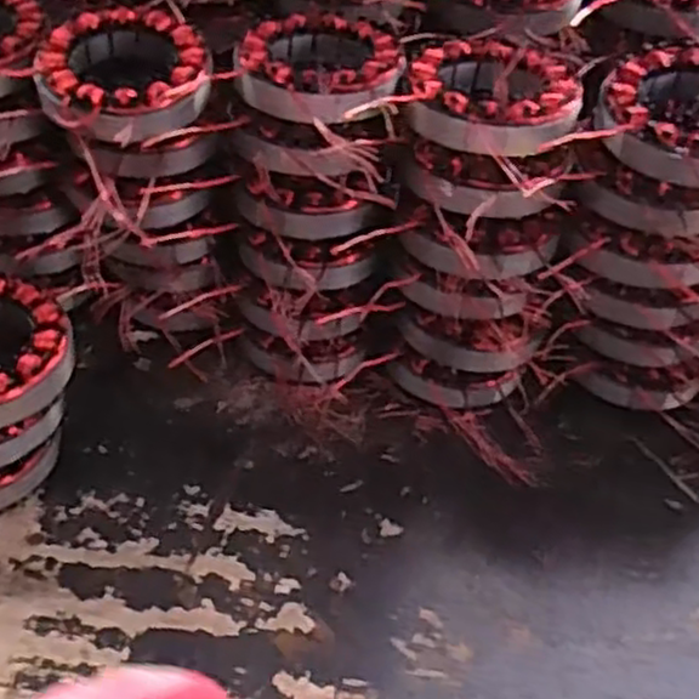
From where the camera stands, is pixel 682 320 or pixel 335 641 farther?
pixel 682 320

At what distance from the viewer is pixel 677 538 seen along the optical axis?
481 mm

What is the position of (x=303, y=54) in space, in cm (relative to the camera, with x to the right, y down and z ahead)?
(-2.5, -16.3, 46.5)

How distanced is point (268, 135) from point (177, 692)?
0.870 feet

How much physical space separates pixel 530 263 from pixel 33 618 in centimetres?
29.9

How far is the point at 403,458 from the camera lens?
49.7 centimetres

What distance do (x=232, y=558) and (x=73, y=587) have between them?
0.080 m

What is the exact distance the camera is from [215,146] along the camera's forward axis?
460 millimetres

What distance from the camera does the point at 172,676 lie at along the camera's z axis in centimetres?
31.8

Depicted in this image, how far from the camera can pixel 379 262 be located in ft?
1.599

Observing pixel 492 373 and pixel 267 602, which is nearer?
pixel 267 602

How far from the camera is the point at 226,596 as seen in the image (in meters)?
0.429

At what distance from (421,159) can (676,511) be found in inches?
9.36

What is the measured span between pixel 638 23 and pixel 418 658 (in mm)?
375

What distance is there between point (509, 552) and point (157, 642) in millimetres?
184

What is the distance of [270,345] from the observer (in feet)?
1.668

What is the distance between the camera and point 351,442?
501 millimetres

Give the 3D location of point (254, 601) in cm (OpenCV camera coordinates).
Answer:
(-4.7, 12.3, 42.9)

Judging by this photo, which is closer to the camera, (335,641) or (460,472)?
(335,641)

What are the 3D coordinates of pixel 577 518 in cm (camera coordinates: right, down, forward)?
(12.1, 9.0, 48.0)

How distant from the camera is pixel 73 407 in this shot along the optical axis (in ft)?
1.632
